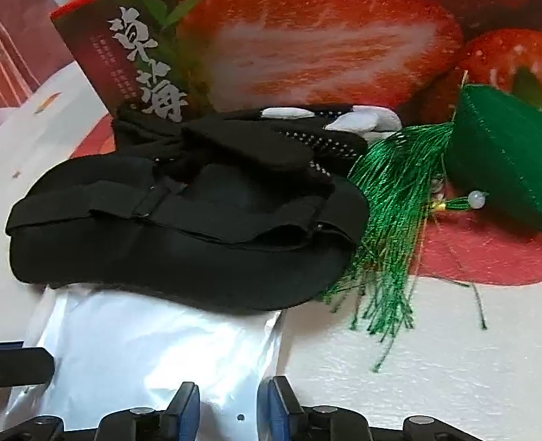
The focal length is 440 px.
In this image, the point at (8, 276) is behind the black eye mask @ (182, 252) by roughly 8 centimetres.
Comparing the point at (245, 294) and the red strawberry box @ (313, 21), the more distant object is the red strawberry box @ (313, 21).
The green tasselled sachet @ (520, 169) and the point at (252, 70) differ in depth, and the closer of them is the green tasselled sachet @ (520, 169).
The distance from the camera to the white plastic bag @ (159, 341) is 17 centimetres.
